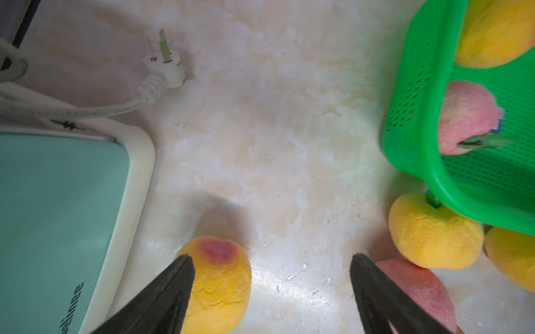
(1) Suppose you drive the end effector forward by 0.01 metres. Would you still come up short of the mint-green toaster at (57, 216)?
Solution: Yep
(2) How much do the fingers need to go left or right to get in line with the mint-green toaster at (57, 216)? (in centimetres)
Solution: 13.7 centimetres left
